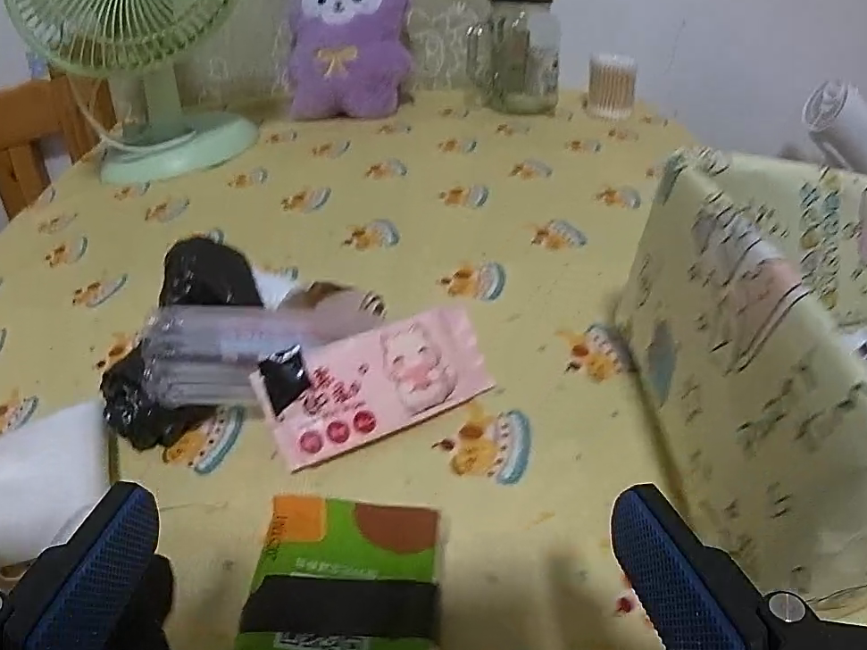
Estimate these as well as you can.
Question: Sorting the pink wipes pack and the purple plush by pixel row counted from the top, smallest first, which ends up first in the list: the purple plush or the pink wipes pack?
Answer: the purple plush

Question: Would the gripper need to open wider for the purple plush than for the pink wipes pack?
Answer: yes

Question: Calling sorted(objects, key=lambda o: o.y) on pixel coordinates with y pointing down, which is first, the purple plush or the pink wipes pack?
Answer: the purple plush

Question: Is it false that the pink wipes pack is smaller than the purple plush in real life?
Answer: no

